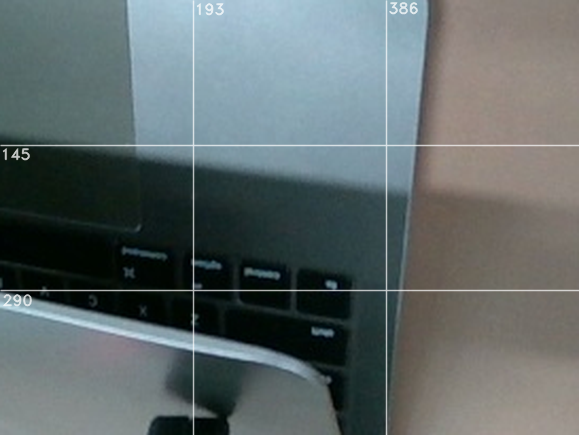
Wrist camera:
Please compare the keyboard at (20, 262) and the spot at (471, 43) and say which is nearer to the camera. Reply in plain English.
The spot at (471, 43), by the look of it.
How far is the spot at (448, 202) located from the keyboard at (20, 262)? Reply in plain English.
Just about 149 mm.
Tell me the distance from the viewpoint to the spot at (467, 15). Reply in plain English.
Roughly 216 mm.
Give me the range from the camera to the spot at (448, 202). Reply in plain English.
The depth is 243 mm.
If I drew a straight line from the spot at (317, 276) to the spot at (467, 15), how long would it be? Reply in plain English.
Somewhere around 91 mm.
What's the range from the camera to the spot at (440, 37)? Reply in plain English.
Roughly 220 mm from the viewpoint.
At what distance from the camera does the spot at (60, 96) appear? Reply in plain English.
Close to 250 mm.
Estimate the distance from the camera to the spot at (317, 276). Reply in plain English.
Around 257 mm.
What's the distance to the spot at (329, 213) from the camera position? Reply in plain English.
The spot at (329, 213) sits about 246 mm away.
